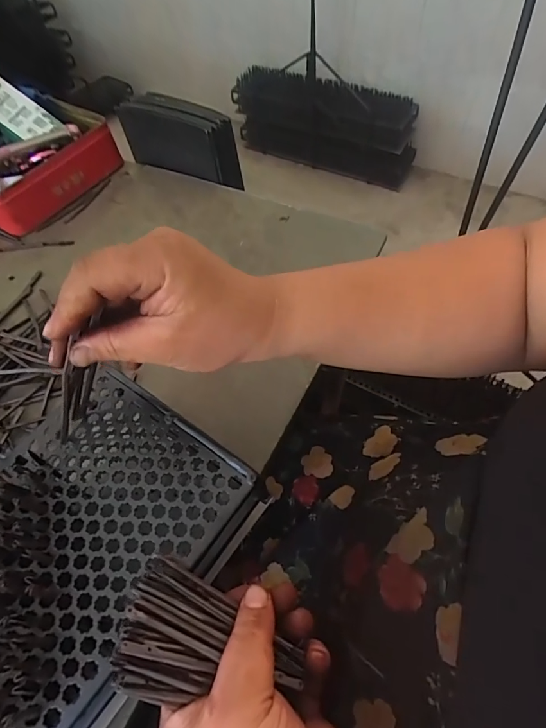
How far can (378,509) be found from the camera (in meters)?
0.32

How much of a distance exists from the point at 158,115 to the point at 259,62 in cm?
103.1

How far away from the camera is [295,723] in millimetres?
191

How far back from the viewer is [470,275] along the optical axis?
0.27 m

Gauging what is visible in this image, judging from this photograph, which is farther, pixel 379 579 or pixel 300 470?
pixel 300 470

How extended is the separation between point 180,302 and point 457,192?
57.12 inches

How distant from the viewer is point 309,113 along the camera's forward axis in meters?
1.20

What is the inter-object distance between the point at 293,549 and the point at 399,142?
128.7cm

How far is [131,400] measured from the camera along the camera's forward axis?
0.29m

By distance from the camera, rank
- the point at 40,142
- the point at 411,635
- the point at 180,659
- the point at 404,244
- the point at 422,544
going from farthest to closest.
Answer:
the point at 404,244
the point at 40,142
the point at 422,544
the point at 411,635
the point at 180,659

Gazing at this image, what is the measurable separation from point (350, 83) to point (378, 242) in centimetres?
97.7

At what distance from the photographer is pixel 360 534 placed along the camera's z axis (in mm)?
307

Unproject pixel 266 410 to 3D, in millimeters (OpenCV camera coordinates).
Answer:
(-6, 43, 390)

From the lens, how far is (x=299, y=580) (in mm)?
355

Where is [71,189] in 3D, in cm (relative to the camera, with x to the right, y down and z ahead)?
(-26.5, -23.1, 55.4)

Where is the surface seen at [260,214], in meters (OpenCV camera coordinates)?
(-0.015, -0.183, 0.517)

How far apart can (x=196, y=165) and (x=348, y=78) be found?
36.01 inches

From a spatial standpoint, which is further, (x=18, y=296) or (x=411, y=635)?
(x=18, y=296)

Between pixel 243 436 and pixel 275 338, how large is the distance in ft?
0.47

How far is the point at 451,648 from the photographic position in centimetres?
21.2

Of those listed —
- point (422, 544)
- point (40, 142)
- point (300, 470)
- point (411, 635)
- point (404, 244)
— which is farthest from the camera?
point (404, 244)

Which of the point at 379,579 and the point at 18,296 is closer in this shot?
the point at 379,579

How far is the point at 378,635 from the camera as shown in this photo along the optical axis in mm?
244
